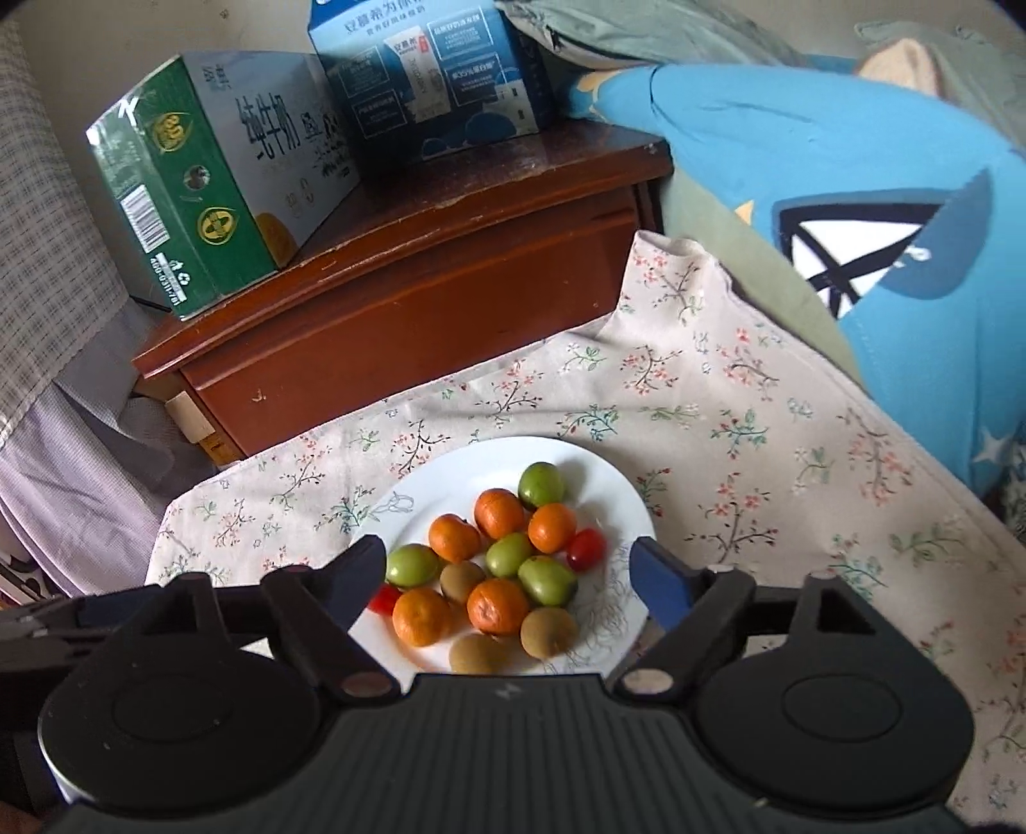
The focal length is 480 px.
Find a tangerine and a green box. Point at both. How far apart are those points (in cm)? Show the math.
Tangerine: pixel (553, 522), depth ≈ 27.1 cm
Green box: pixel (222, 158), depth ≈ 25.5 cm
Gap in the image plane ≈ 33.7 cm
Depth gap = 27.1 - 25.5 = 1.6 cm
Distance = √(gap in the image plane² + depth gap²) = √(33.7² + 1.6²) = 33.7 cm
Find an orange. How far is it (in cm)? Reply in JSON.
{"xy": [497, 606], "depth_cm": 24.1}
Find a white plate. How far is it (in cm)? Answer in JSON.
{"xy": [610, 615], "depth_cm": 23.8}
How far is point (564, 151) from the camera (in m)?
0.345
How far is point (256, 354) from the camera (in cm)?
37.4
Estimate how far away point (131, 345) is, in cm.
52.4
